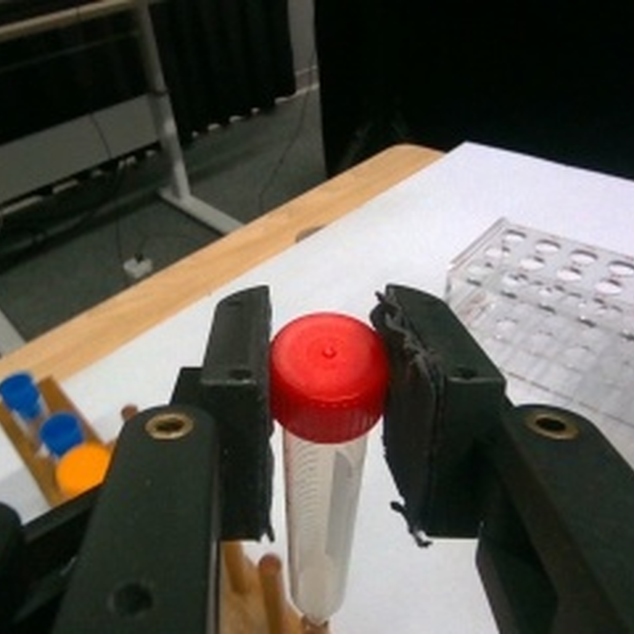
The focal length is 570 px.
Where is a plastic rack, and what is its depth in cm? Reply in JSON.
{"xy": [598, 313], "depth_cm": 33.3}
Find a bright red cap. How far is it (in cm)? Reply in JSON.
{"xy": [326, 373], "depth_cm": 8.8}
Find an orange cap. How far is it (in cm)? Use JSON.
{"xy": [83, 466], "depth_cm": 21.3}
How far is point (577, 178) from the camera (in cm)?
59.5
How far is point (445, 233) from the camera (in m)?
0.54
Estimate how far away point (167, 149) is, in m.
1.83
